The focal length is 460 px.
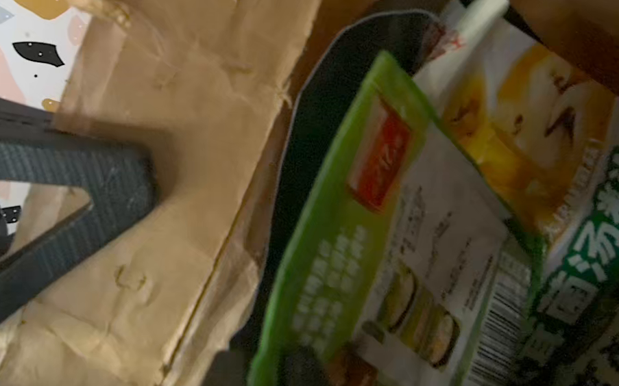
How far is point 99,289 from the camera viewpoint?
4.53 inches

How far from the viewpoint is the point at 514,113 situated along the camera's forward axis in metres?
0.145

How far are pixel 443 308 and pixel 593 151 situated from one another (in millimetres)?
80

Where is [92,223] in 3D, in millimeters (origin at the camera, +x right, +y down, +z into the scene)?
(-51, 6, 105)

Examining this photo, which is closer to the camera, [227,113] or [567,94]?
[227,113]

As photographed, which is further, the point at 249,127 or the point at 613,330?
the point at 613,330

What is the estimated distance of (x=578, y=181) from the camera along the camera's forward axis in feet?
0.549

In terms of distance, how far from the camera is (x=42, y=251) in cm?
10.5

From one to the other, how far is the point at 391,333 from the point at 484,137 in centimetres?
6.0

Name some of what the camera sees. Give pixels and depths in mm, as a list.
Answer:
- green packet (386, 269): 117 mm

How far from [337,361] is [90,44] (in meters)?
0.086

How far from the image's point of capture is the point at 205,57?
0.105 meters

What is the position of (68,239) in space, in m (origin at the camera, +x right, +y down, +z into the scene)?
(-0.057, 0.010, 0.106)

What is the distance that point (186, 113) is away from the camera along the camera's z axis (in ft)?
0.354

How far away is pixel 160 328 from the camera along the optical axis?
12.0cm

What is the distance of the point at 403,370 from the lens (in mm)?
127

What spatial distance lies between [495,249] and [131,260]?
4.14 inches

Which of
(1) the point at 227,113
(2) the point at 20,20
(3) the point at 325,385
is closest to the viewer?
(3) the point at 325,385
